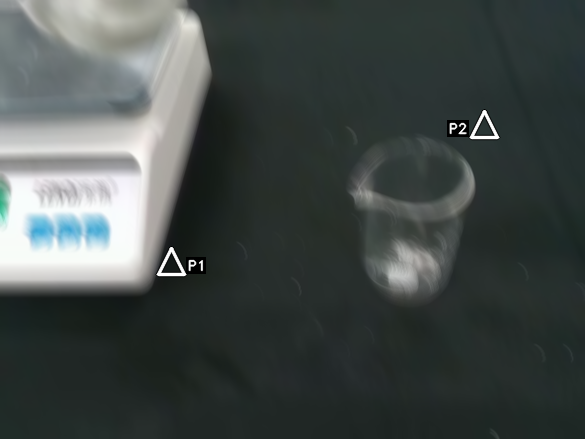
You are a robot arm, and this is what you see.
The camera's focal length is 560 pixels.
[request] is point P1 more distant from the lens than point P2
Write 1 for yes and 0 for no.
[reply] 0
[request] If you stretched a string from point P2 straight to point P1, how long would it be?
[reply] 24.9 centimetres.
